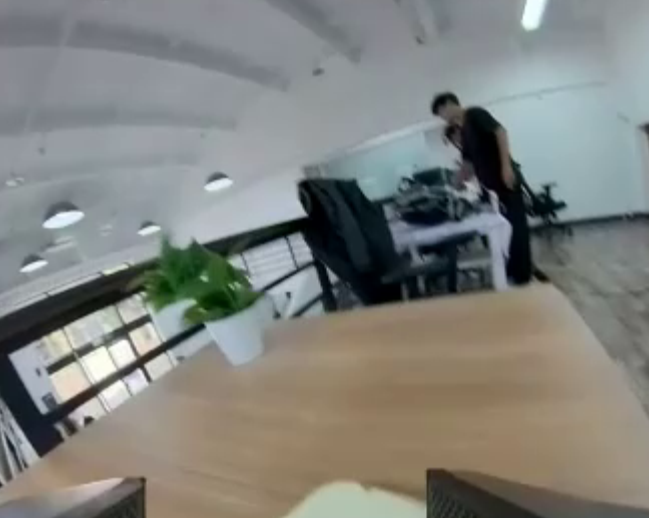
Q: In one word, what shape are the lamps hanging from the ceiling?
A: Dome
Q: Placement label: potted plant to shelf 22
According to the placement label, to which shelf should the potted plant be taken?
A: Shelf 22
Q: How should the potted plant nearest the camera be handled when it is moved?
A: Hold the pot and keep it upright
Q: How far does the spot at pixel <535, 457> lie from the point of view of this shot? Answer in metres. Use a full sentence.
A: Measured from the camera, the spot at pixel <535, 457> is 0.18 meters away.
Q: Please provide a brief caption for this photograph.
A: Tilted view of an office workspace
